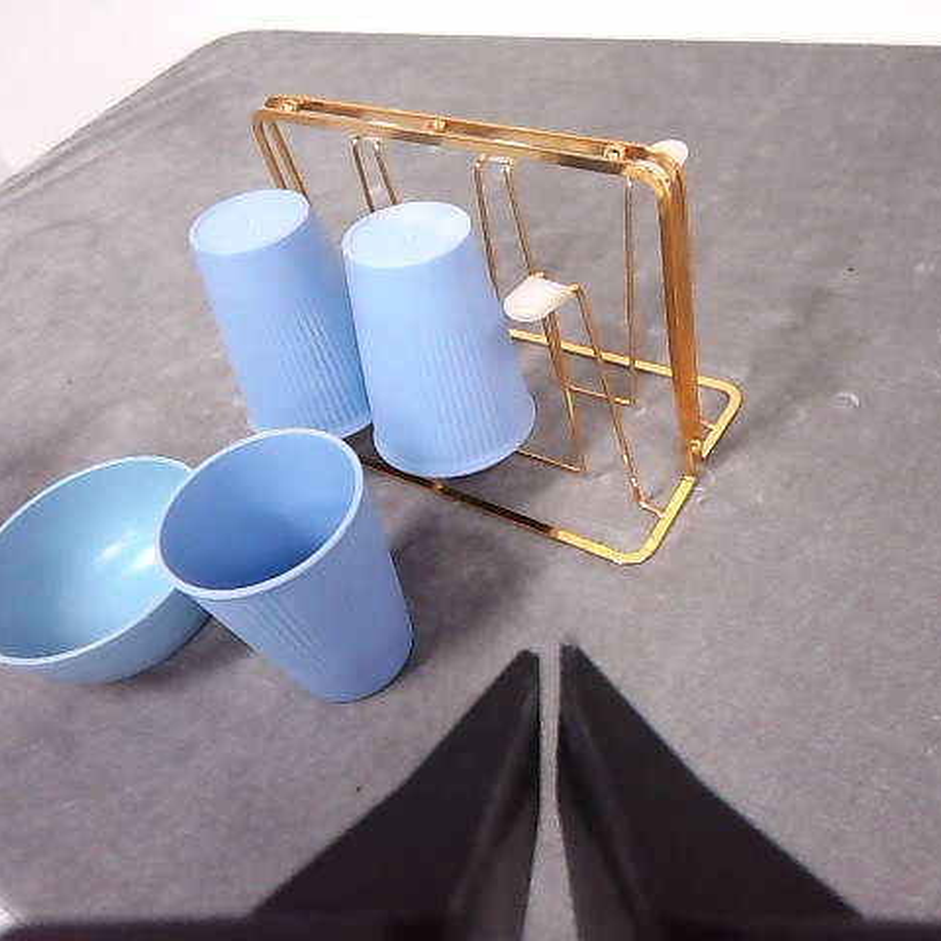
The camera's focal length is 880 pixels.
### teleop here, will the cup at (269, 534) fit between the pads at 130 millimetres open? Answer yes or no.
Yes.

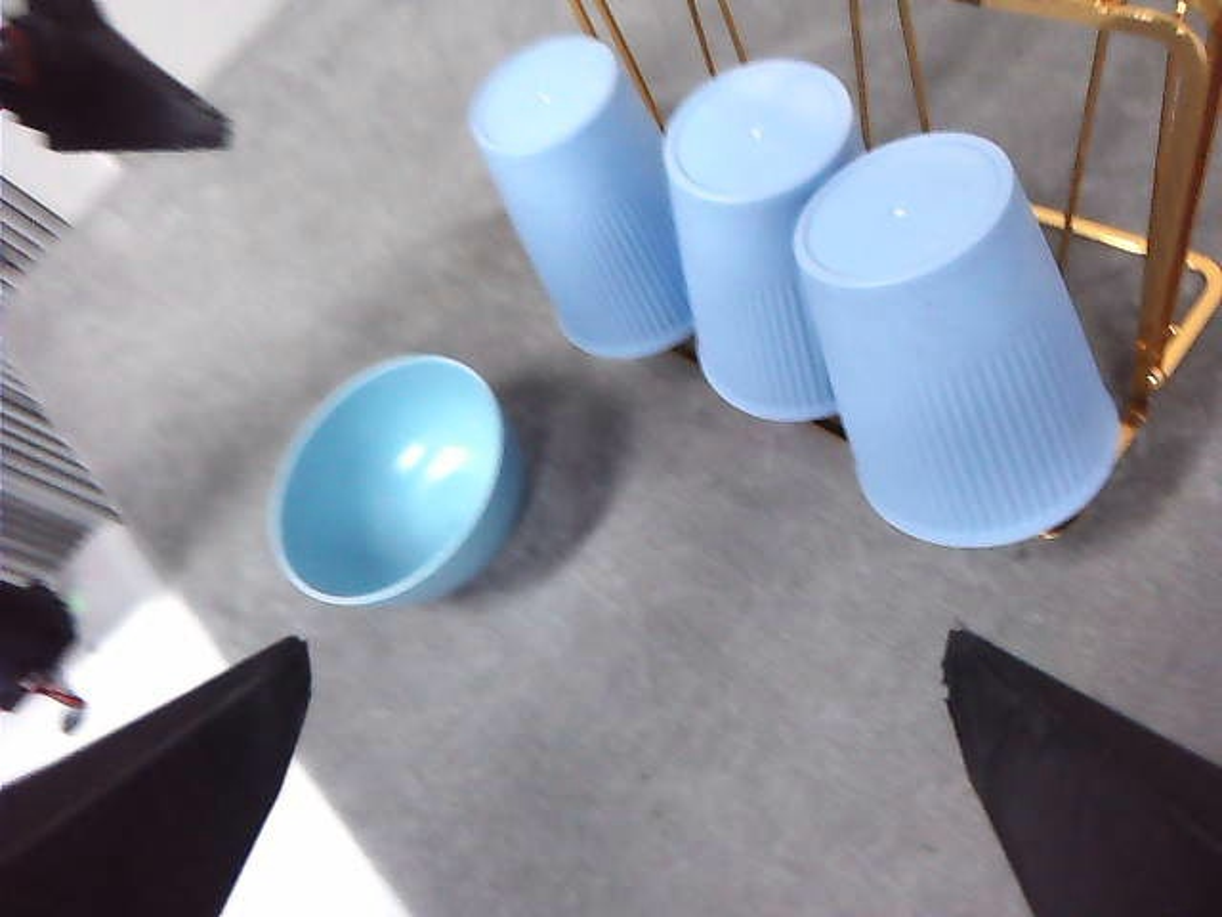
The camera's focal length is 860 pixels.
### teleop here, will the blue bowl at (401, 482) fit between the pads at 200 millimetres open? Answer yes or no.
Yes.

